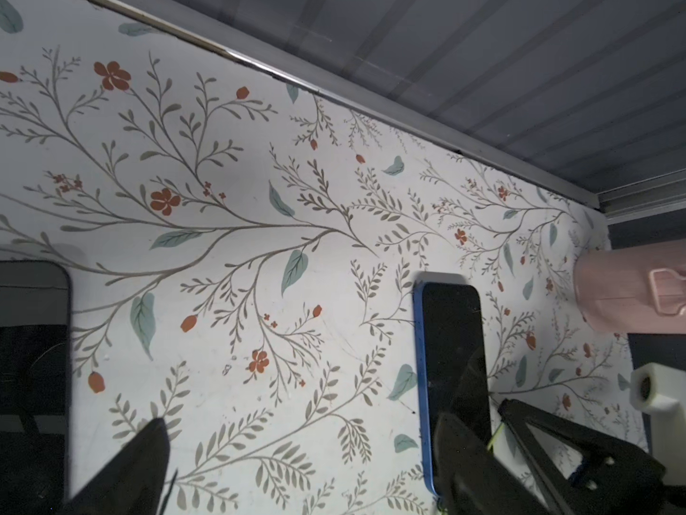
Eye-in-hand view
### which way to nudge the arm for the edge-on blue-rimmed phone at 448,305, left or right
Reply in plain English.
To grasp the edge-on blue-rimmed phone at 448,305, the jaws have to slide right.

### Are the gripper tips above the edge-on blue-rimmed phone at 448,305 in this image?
No.

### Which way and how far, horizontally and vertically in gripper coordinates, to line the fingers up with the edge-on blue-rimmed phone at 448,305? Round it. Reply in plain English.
The alignment correction needed for the edge-on blue-rimmed phone at 448,305 in the gripper's frame is 5 inches to the right and 3 inches down.

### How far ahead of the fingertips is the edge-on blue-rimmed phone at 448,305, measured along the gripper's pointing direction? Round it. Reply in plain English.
The gripper's remaining advance to be level with the edge-on blue-rimmed phone at 448,305 is 6 inches.

